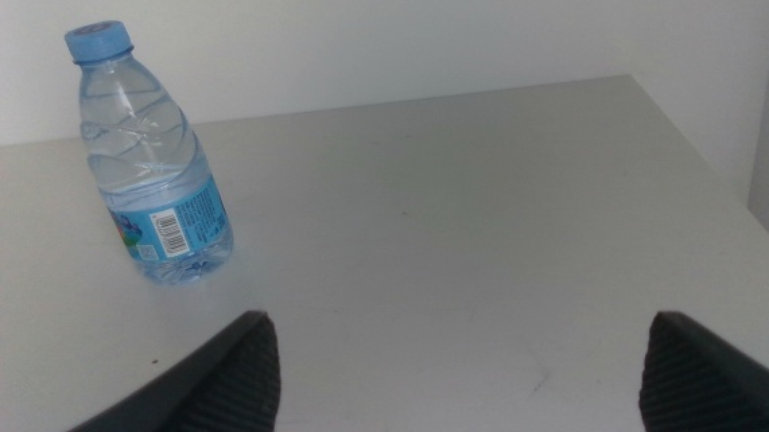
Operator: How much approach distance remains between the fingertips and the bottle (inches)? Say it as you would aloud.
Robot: Nine inches
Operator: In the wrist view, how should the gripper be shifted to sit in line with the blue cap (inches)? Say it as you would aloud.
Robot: Left by seven inches and up by one inch
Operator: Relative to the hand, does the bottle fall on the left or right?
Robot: Left
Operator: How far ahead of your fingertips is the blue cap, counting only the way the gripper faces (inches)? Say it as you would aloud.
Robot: Nine inches
